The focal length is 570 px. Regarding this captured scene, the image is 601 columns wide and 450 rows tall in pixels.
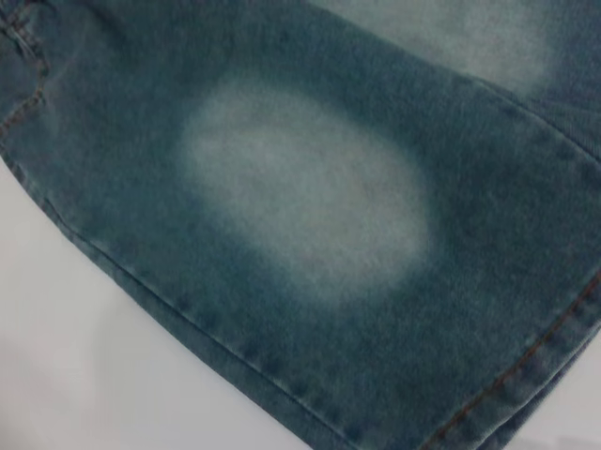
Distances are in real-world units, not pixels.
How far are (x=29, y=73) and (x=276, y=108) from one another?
0.681 ft

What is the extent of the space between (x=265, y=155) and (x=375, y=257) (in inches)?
3.79

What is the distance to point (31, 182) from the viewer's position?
40.2 centimetres

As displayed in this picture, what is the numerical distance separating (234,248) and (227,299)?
0.03 m

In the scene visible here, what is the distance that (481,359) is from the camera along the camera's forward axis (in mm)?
262

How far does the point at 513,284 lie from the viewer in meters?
0.27

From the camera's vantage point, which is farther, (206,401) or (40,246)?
(40,246)

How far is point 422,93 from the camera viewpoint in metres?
0.31

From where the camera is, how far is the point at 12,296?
37.8cm

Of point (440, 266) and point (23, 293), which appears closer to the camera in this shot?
point (440, 266)

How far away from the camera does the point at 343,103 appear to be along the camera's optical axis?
12.98 inches

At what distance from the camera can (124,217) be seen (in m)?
0.36

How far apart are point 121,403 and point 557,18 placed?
1.042 ft

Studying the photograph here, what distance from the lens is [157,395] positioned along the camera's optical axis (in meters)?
0.32

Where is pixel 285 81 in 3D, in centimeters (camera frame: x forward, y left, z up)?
(34.8, 1.3, 8.9)

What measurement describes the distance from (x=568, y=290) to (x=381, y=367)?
9.3 centimetres

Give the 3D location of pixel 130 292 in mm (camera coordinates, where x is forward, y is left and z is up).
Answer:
(342, 105, -40)

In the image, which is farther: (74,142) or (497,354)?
(74,142)

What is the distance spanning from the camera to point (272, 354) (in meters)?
0.30

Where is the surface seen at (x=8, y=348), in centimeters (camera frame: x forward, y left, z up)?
(36.5, 18.9, -7.7)

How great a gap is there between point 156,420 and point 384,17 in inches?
10.39
